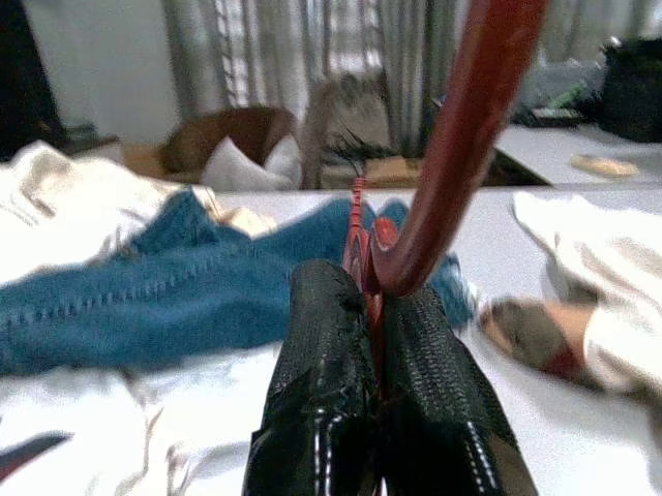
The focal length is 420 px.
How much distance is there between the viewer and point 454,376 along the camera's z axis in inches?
2.37

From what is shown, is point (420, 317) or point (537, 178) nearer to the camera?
point (420, 317)

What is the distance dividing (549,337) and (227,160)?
3.927ft

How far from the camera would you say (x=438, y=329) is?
0.068m

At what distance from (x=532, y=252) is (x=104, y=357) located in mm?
454

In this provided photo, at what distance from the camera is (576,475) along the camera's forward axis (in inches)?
9.56

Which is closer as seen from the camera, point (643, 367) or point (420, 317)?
point (420, 317)

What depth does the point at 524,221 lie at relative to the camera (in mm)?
578

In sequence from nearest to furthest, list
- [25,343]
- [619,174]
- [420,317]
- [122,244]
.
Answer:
[420,317], [25,343], [122,244], [619,174]

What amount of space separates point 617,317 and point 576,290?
0.294 ft

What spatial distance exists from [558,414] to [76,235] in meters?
0.405

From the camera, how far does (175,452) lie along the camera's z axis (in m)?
0.241

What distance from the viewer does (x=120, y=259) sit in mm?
374

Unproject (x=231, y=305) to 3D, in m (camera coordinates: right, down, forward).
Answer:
(-0.070, 0.043, 0.297)

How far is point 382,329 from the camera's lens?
75 mm

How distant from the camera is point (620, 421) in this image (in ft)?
0.898

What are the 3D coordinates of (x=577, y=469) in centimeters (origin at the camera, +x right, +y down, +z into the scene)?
(14.4, 13.1, 24.6)
